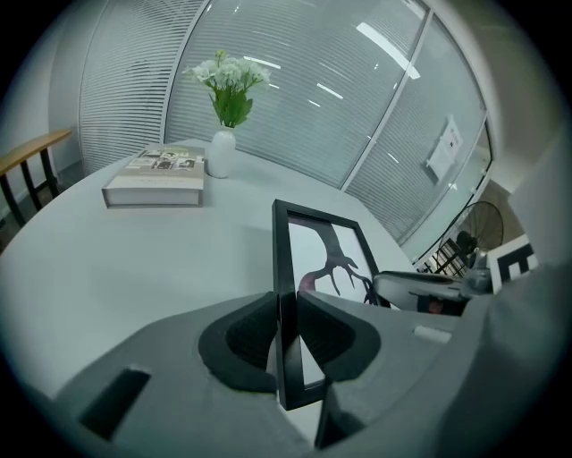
(1) Is it the point at [315, 106] or the point at [320, 158] that's closer to the camera? Tell me briefly.
Solution: The point at [315, 106] is closer.
(2) Measure how far the point at [394, 283] and the point at [228, 214] are from each other. Tell me briefly.
Solution: approx 26.1 cm
(3) In this photo, does the point at [204, 209] lie less than 30 cm from the point the shot was taken from? (Y/N)
Solution: Y
(4) If I'm looking through this camera, how far away is the point at [277, 139]? Tell me briefly.
Solution: The camera is 59.9 cm from the point at [277, 139].
